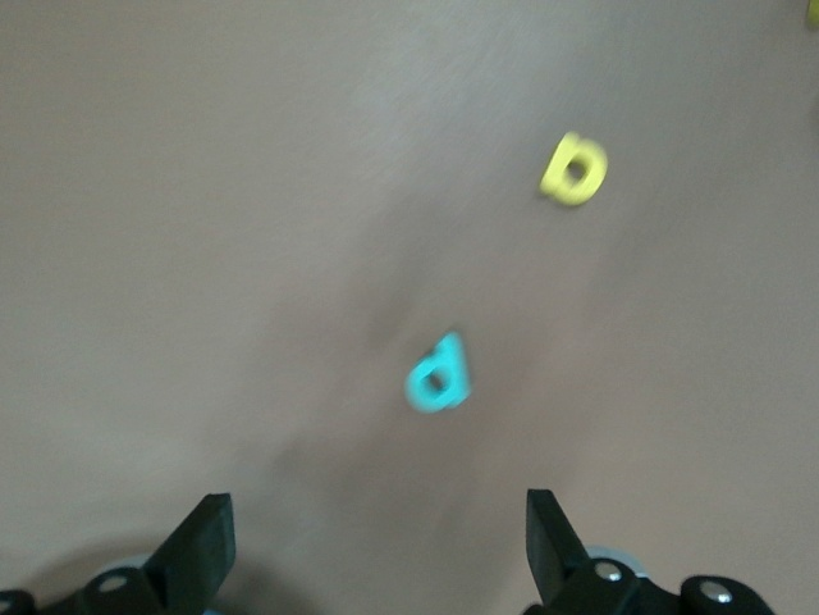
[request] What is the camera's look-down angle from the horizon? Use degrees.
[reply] around 83 deg
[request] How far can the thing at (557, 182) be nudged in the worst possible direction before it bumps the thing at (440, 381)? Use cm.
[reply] around 7 cm
